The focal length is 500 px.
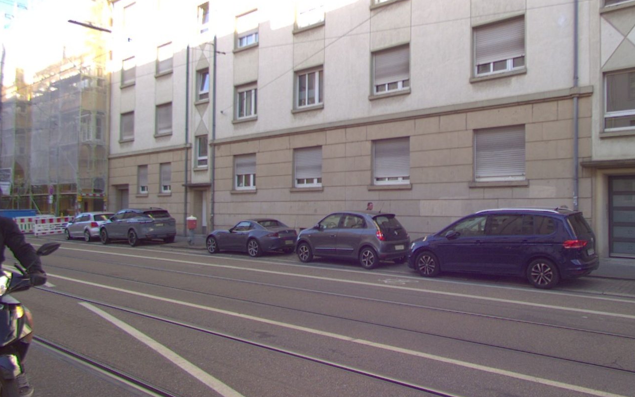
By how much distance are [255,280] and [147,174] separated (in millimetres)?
20500

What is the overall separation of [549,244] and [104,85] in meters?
31.1

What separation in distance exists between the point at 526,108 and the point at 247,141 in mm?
12971

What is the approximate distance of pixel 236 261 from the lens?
1614 cm

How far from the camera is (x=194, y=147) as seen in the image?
2627 cm

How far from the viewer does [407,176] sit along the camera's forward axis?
17.2 m

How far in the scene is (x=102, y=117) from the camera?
3237 centimetres

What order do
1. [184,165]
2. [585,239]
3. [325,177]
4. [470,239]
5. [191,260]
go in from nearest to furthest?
[585,239], [470,239], [191,260], [325,177], [184,165]

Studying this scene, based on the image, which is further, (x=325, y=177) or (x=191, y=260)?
(x=325, y=177)

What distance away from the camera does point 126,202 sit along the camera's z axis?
107ft

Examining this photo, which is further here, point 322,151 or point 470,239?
point 322,151

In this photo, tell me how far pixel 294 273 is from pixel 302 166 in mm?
9083

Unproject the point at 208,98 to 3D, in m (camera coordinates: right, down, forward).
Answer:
(-5.85, -5.25, 27.57)

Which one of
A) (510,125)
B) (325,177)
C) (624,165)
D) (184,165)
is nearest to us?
(624,165)

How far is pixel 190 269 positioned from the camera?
42.9ft

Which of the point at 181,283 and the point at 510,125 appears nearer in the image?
the point at 181,283

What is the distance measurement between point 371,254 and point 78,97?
25288 mm

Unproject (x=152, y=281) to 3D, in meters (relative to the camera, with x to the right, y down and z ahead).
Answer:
(-3.41, 1.68, 10.77)

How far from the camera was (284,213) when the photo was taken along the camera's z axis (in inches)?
836

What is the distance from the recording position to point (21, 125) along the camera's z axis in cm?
4269

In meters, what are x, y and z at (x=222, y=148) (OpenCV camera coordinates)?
(-4.49, -2.35, 24.44)

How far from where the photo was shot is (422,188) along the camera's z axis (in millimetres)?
16529

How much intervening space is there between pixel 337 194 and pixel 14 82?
32.3 metres
